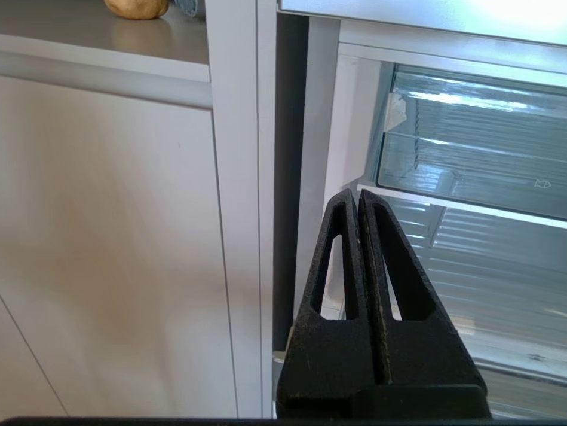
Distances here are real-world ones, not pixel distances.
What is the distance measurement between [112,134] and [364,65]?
0.300 meters

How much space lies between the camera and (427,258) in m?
0.544

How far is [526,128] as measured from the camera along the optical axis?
1.164 ft

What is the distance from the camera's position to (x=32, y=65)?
0.448 meters

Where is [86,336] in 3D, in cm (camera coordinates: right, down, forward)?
(-34.9, 22.1, 72.8)

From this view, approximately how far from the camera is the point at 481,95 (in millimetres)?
346

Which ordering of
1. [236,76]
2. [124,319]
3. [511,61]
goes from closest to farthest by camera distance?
[511,61]
[236,76]
[124,319]

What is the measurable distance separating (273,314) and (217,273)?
0.351ft

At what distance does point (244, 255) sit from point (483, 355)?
1.078 ft

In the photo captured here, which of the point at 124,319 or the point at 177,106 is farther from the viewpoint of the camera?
the point at 124,319

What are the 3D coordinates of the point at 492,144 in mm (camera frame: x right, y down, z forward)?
(214, -70, 373)

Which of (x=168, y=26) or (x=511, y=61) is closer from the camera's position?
(x=511, y=61)

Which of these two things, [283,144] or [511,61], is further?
[283,144]

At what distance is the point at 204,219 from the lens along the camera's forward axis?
506 mm

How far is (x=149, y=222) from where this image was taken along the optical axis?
1.746 ft

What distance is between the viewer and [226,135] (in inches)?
16.91

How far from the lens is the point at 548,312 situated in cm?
46.1

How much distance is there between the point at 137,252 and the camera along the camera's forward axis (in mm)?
570

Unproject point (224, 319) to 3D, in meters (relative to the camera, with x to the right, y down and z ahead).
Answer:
(-0.089, 0.164, 0.609)

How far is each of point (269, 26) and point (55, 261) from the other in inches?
19.55

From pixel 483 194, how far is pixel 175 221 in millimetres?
378

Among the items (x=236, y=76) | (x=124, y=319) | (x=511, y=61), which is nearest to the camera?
(x=511, y=61)

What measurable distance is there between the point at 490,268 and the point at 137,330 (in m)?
0.573
